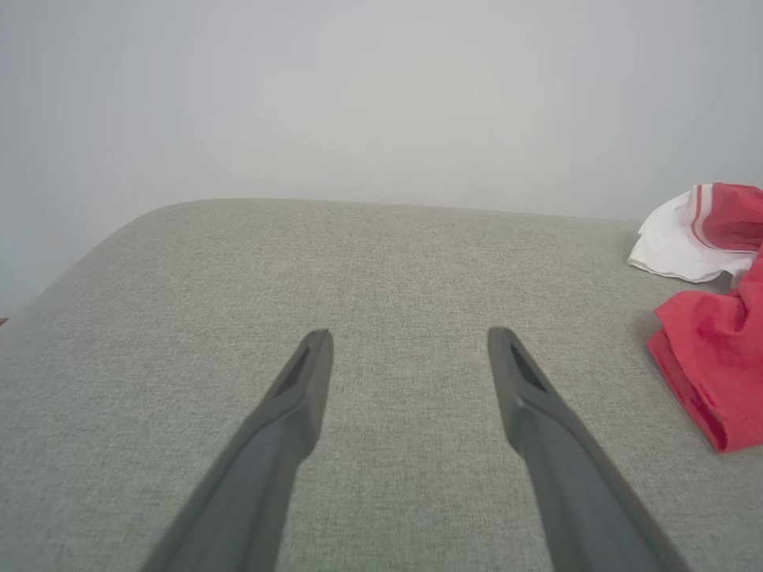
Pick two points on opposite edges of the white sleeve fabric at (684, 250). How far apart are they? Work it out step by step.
Actual size: about 8.0 cm
Endpoints: (650, 214), (711, 279)
Size in pixels = sqrt((711 - 650)^2 + (279 - 214)^2) = 89 px
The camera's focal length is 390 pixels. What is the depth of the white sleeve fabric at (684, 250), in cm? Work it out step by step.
Depth = focal length * actual size / size in pixels = 390 * 8.0 / 89 = 35.1 cm
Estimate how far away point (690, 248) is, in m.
0.362
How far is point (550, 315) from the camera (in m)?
0.283
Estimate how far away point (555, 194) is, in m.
0.655
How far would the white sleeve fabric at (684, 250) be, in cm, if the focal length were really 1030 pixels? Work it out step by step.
Depth = focal length * actual size / size in pixels = 1030 * 8.0 / 89 = 92.6 cm
